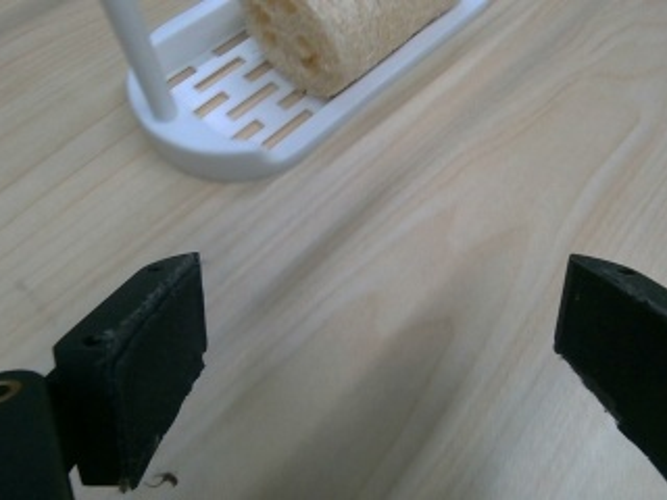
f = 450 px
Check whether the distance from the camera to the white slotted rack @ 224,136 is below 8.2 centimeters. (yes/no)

no

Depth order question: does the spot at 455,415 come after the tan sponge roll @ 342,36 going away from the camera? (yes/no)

no

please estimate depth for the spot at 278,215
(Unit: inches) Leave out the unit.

5.7

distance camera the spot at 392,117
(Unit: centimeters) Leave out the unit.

16.3

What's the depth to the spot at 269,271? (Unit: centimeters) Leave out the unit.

13.7

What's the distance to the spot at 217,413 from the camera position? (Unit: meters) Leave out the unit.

0.120

